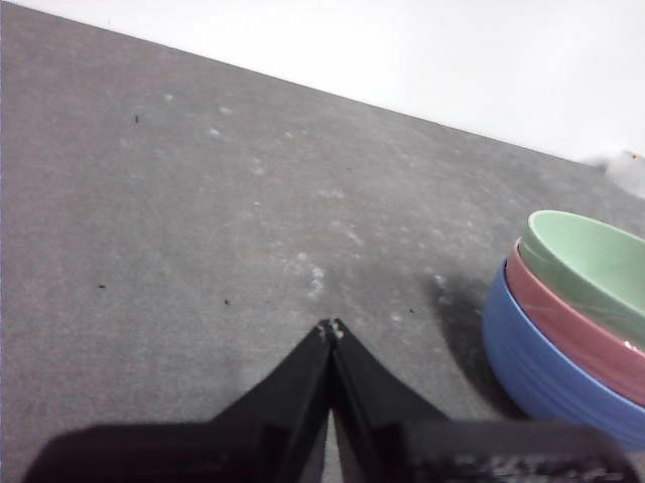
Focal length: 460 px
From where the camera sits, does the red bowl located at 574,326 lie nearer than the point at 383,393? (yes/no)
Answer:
No.
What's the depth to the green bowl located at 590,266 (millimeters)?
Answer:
357
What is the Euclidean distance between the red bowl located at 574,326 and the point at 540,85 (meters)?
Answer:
0.78
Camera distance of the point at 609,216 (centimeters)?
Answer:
78
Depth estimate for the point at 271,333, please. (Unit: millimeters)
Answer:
292
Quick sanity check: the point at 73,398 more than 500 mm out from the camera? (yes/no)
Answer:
No.
